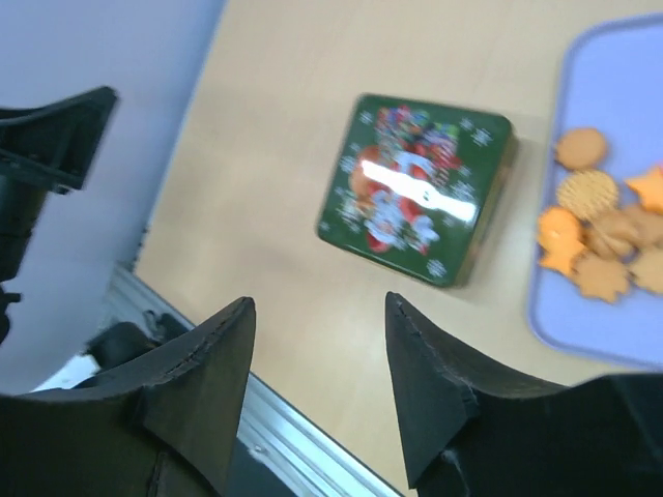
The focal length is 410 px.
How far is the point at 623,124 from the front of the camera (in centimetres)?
35.6

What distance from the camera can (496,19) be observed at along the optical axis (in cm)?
43.2

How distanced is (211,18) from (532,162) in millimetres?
651

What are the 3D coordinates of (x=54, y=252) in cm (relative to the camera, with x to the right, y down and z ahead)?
(-48.5, 0.1, 70.4)

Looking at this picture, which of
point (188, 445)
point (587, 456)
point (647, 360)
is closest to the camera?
point (587, 456)

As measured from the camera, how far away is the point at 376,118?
16.73 inches

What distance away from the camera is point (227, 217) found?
0.639m

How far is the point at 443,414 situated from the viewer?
74 millimetres

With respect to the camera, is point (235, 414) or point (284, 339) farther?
point (284, 339)

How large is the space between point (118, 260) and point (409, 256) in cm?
64.2

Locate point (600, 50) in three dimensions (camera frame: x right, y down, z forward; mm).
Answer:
(246, -185, 372)

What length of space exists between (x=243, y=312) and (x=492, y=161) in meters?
0.299

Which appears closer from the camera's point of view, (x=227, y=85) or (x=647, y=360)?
(x=647, y=360)

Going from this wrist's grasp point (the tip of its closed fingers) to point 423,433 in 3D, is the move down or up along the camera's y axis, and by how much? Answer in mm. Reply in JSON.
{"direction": "down", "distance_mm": 22}

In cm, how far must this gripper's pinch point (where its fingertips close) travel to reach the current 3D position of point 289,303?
40.6

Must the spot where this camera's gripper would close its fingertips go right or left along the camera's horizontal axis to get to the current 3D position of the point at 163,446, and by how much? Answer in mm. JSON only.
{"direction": "left", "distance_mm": 25}

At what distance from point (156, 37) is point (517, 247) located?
2.213 feet

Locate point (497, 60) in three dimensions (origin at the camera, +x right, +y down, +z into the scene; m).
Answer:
(0.173, -0.201, 0.427)

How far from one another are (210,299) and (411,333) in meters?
0.578

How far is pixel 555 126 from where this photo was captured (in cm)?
38.5

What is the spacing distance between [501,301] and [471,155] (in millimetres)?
144

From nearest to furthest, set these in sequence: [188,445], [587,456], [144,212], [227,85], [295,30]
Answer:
[587,456], [188,445], [295,30], [227,85], [144,212]

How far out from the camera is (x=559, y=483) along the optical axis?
0.043 metres

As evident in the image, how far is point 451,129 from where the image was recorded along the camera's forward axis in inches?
14.97

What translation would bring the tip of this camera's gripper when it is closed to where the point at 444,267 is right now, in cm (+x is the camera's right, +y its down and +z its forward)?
(10.7, -0.5, 22.3)

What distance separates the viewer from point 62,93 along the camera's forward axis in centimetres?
62.3

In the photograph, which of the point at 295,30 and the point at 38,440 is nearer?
the point at 38,440
